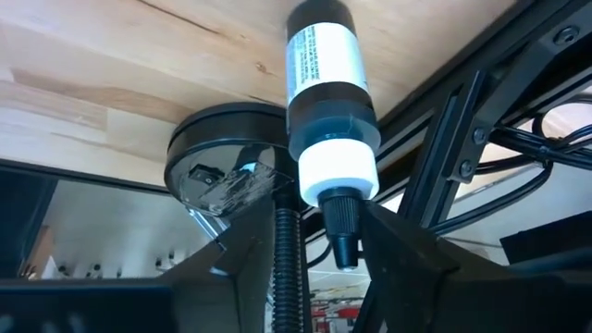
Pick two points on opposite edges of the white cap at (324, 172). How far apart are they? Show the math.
True size ~ 2.7 cm
Opposite edges: (298, 176), (374, 165)
Size in pixels = sqrt((374 - 298)**2 + (176 - 165)**2) = 77 px
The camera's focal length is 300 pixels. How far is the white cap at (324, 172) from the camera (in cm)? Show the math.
Depth = focal length * true size / size in pixels = 300 * 2.7 / 77 = 10.5 cm
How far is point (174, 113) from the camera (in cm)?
20.4
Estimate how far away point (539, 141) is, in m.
0.186
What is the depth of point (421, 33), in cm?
16.4
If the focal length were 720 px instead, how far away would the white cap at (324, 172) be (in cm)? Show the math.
Depth = focal length * true size / size in pixels = 720 * 2.7 / 77 = 25.2 cm
